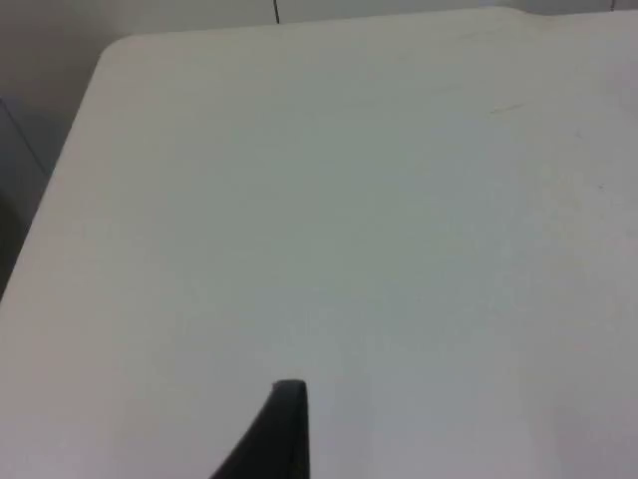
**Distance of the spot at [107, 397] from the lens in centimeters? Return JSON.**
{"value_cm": 42.9}

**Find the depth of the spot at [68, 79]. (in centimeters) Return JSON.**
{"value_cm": 80.0}

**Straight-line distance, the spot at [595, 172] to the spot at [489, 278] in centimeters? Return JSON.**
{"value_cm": 15.8}

